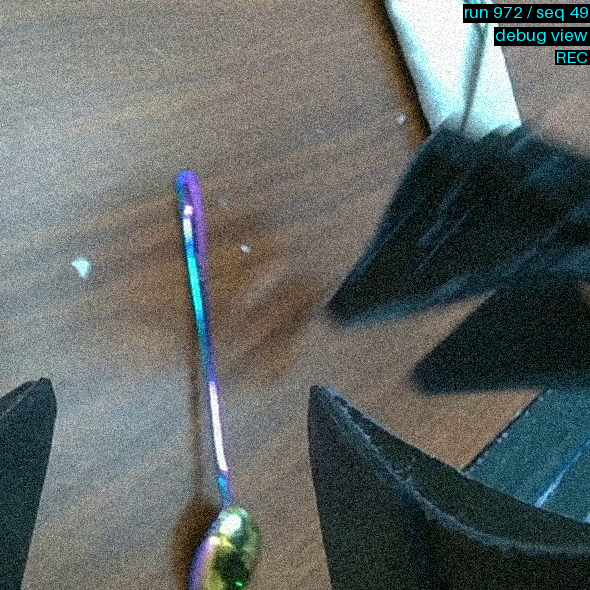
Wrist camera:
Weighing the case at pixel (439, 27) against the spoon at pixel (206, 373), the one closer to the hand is the spoon.
